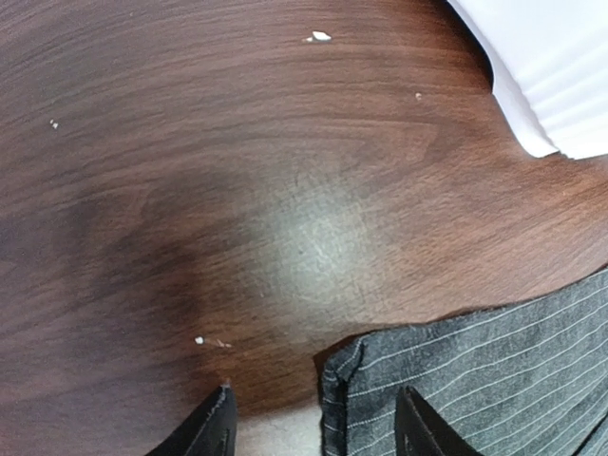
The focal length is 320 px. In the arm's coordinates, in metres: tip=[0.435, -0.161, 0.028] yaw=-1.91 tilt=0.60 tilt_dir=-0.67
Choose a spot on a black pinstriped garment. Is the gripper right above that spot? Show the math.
Black pinstriped garment: pixel (514, 375)
Spot straight below the gripper: (303, 384)
Error right in the picture ~ 0.114 m
Error up in the picture ~ -0.015 m (as if seen from straight overhead; perspective puts the point's pixel above the landing spot)
Picture right, in the arm's axes = (cos(yaw), sin(yaw)) = (cos(-1.91), sin(-1.91)) = (-0.333, -0.943)
Picture up, in the arm's axes = (-sin(yaw), cos(yaw)) = (0.943, -0.333)
Move = error right * picture right + error up * picture up = 0.114 * (-0.333, -0.943) + (-0.015) * (0.943, -0.333) = (-0.052, -0.103) m
Target = tip + move = (0.435, -0.161) + (-0.052, -0.103) = (0.383, -0.264) m
Length of the move = sqrt((-0.052)**2 + (-0.103)**2) = 0.115 m
Lined up (within 0.02 m)? 0.115 >= 0.02, so no
